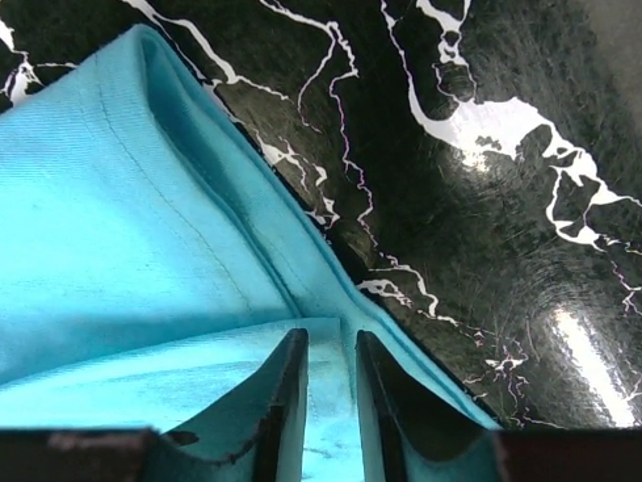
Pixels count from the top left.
Input: Depth estimate for the turquoise t-shirt located at (68, 244), please.
Output: Approximately 5.9 in.
Input: Please give distance of the spot at pixel (517, 221) from the turquoise t-shirt located at (68, 244).
Output: Approximately 5.1 in.
Input: Along the viewing direction, how far away is the spot at pixel (101, 365)?
Output: Approximately 6.8 in.
Input: Which is at a greater distance from the camera, the spot at pixel (439, 348) or the spot at pixel (517, 221)?
Output: The spot at pixel (439, 348).
Input: am i right that the spot at pixel (535, 12) is further from camera than the spot at pixel (104, 227)
Yes or no?
Output: No.
Input: How far is the spot at pixel (553, 78) from me, looking through this camera?
Output: Approximately 4.8 in.
Input: Compute the norm of the vector from the spot at pixel (481, 3) to the spot at pixel (553, 78).
Output: Approximately 1.0 in.
